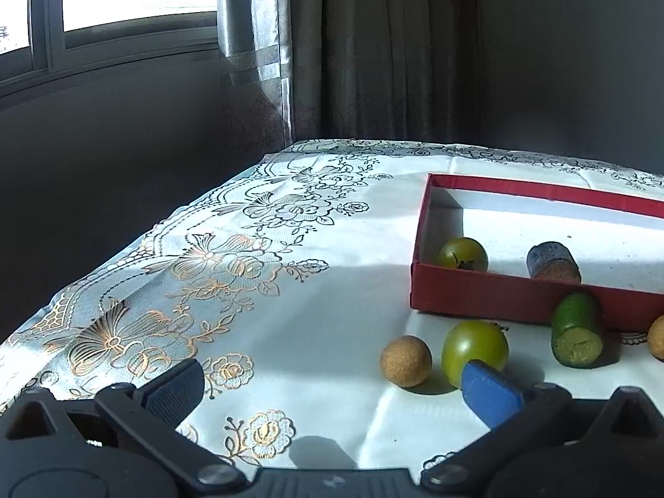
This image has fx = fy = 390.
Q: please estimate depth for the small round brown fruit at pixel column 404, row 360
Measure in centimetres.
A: About 18.0 cm
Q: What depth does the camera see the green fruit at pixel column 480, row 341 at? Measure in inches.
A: About 6.8 in
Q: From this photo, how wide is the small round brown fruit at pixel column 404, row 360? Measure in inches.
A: About 1.0 in
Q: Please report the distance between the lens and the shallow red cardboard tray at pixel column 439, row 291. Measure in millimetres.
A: About 227 mm
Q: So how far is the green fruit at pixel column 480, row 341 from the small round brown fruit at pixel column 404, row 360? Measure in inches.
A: About 1.5 in
